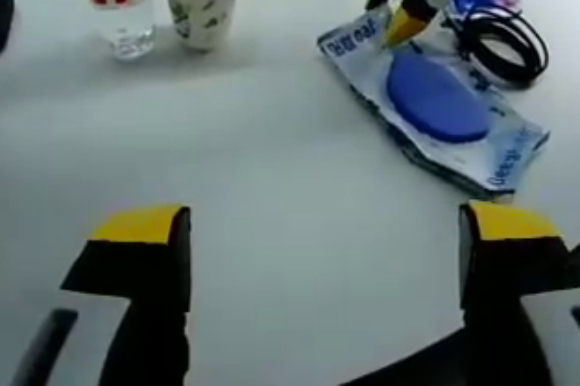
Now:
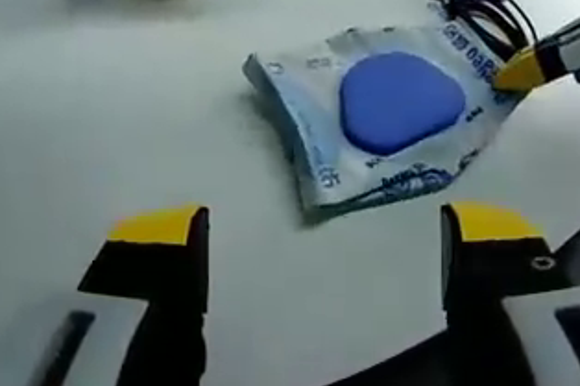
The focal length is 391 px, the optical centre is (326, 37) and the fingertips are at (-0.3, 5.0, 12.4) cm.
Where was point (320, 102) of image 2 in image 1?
[350, 131]
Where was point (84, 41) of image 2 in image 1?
[131, 99]
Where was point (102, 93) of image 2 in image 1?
[155, 145]
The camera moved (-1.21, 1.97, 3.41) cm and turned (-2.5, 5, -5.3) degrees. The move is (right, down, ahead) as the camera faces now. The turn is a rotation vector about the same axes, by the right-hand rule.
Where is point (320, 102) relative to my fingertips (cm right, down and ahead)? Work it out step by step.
Match in image 1: (350, 131)
Lens distortion: too large to triangulate
Depth by eye ≈ 25.4 cm
Right of the camera = (x - centre x) * depth / focal length = (320 - 326) * 25.4 / 391 = -0.4 cm
Down from the camera = (y - centre y) * depth / focal length = (102 - 37) * 25.4 / 391 = 4.2 cm
Offset = (right, down, depth) - fingertips = (-0.4, 4.2, 25.4) - (-0.3, 5.0, 12.4) = (-0.1, -0.8, 13.0) cm
If I closed now, would that point be between the fingertips? no
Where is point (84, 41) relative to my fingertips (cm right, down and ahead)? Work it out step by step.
Match in image 1: (131, 99)
Lens distortion: too large to triangulate
Depth by eye ≈ 23.9 cm
Right of the camera ≈ -17.2 cm
Down from the camera ≈ 0.3 cm
Offset = (right, down, depth) - fingertips = (-17.2, 0.3, 23.9) - (-0.3, 5.0, 12.4) = (-16.9, -4.7, 11.5) cm
If I closed now, would that point be between the fingertips? no
